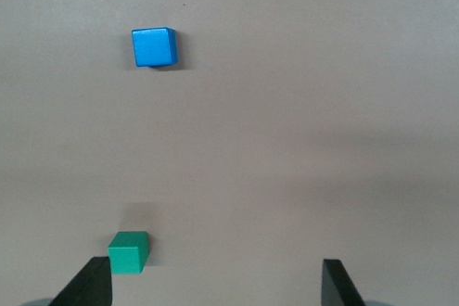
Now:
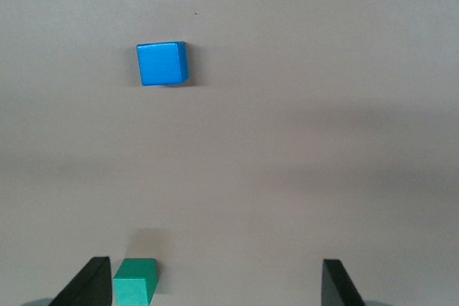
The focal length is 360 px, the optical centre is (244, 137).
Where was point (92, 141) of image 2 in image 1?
[89, 120]
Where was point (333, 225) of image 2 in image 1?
[309, 198]
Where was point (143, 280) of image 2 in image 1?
[135, 248]
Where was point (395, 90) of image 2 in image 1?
[361, 73]
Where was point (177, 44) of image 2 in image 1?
[167, 30]
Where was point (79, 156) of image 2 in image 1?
[77, 134]
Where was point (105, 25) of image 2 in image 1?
[103, 14]
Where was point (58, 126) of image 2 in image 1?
[59, 107]
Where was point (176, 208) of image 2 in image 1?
[166, 182]
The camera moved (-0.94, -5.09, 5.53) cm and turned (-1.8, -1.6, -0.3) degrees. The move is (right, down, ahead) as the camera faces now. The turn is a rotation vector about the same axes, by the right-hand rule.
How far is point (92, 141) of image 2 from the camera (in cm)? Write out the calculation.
In image 1: (89, 120)
Lens distortion: small
Corrected for the turn = (89, 120) rotated by (1.8, 1.6, 0.3) degrees = (101, 108)
Shift in y = 108 - 141 = -33 px
Pixels from centre = 108 - 137 = -29 px
Depth = (focal length · move down - pixels from centre · move ahead) / shift = (360 · (-5.09) - (-29) · 5.53) / (-33) = (-1832.4 - (-160.37)) / (-33) = -1672.03 / (-33) = 50.7 cm
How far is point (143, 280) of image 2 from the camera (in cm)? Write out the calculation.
In image 1: (135, 248)
Lens distortion: small
Corrected for the turn = (135, 248) rotated by (1.8, 1.6, 0.3) degrees = (146, 234)
Shift in y = 234 - 280 = -46 px
Pixels from centre = 234 - 137 = 97 px
Depth = (focal length · move down - pixels from centre · move ahead) / shift = (360 · (-5.09) - 97 · 5.53) / (-46) = (-1832.4 - 536.41) / (-46) = -2368.81 / (-46) = 51.5 cm
